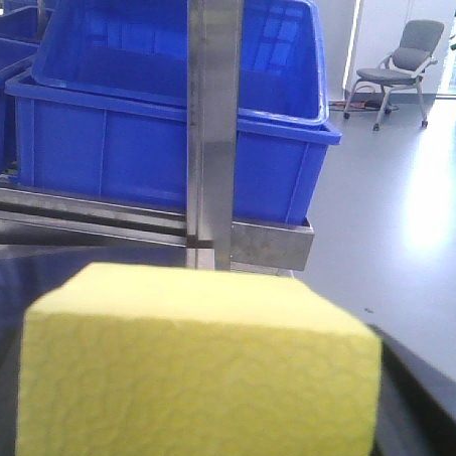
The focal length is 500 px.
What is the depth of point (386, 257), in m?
2.238
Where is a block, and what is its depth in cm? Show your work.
Location: (164, 374)
Endpoints: (20, 373), (378, 373)
Size in the image = 378 - 20 = 358 px
Actual size ≈ 5.4 cm
Distance from the camera = focal length × actual size / size in the image = 500 × 5.4 / 358 = 7.5 cm
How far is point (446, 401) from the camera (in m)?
0.080
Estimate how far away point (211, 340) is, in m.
0.075
